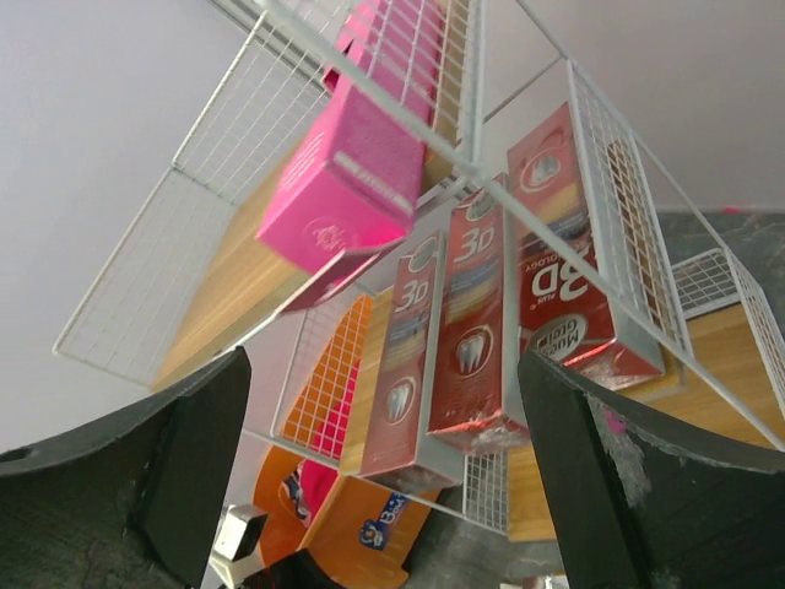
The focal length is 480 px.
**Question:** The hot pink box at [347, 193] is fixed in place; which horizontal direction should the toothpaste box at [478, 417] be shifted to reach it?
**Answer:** left

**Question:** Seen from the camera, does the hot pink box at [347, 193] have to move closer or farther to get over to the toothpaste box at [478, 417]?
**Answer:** farther

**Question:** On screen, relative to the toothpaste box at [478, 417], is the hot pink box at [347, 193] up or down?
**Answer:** up

